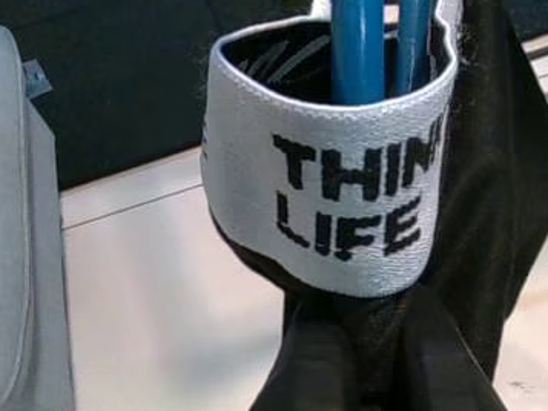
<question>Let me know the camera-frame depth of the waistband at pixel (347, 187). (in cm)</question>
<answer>It's roughly 7.3 cm from the lens.</answer>
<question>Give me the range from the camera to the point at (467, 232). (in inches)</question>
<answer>It's roughly 4.2 in from the lens.</answer>
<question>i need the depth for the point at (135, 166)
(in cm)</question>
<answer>It's 102.3 cm away.</answer>
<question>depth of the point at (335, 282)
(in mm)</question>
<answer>I'd estimate 81 mm.</answer>
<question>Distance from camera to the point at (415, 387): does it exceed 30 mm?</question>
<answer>yes</answer>
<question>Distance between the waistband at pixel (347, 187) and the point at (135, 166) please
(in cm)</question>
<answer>It's about 97.8 cm.</answer>
